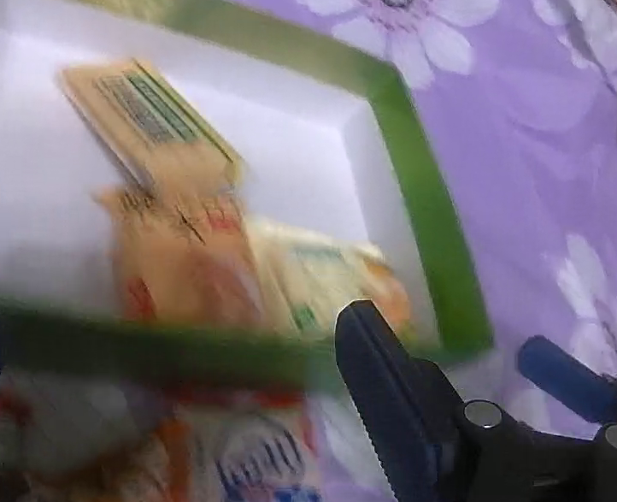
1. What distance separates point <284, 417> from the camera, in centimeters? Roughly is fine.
23 centimeters.
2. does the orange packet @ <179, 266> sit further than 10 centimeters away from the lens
Yes.
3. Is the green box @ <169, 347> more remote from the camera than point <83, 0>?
No.
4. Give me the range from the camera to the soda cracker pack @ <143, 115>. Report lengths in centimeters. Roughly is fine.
24 centimeters.
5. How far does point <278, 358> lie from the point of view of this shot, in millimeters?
188 millimeters.
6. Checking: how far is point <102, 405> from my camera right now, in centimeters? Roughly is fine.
19 centimeters.
